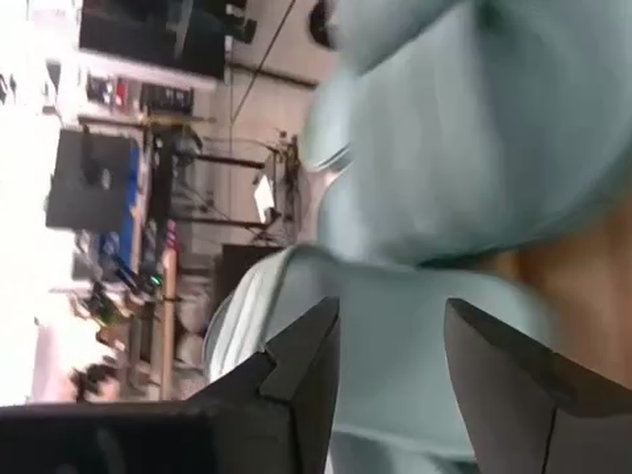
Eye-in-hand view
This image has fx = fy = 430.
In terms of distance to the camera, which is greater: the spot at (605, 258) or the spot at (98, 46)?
the spot at (98, 46)
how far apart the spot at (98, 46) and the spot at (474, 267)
4.804 metres
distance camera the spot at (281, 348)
0.076 metres
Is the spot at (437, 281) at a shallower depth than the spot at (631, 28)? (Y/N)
N
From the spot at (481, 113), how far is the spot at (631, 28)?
0.051 metres
